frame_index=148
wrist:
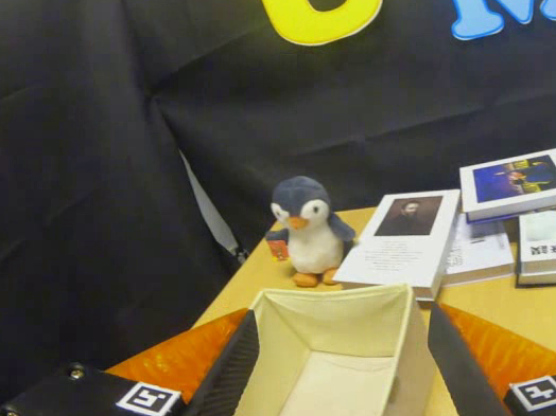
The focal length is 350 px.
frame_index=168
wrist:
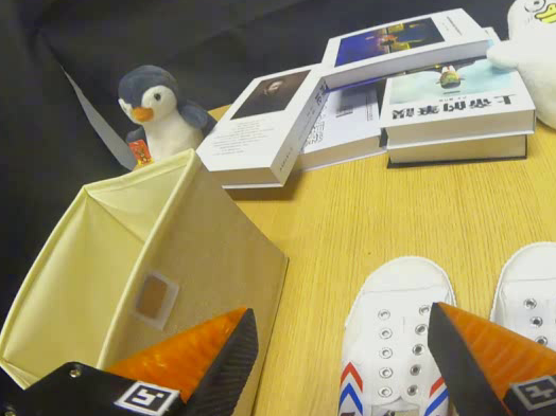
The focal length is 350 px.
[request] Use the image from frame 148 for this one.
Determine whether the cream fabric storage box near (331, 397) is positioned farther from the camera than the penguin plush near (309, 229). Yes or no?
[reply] no
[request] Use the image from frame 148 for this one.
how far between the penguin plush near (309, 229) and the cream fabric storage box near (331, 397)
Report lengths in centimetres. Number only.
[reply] 31.8
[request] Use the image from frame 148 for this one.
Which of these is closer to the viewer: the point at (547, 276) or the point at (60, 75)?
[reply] point at (547, 276)
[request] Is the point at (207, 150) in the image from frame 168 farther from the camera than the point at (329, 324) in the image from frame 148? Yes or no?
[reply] yes
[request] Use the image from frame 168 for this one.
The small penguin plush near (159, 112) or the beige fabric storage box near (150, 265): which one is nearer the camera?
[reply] beige fabric storage box
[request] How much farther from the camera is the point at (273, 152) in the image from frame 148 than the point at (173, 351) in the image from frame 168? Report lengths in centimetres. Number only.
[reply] 85.9
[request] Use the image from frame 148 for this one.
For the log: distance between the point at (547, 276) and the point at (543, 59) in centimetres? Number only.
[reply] 53.4
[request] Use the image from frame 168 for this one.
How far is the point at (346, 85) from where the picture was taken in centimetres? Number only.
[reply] 43.5
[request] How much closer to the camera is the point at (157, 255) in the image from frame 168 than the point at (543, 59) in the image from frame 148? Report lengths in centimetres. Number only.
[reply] 29.4
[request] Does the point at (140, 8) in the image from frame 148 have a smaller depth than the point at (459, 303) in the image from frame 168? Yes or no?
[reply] no
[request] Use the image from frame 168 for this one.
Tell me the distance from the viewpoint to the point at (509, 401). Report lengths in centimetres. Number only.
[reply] 6.3
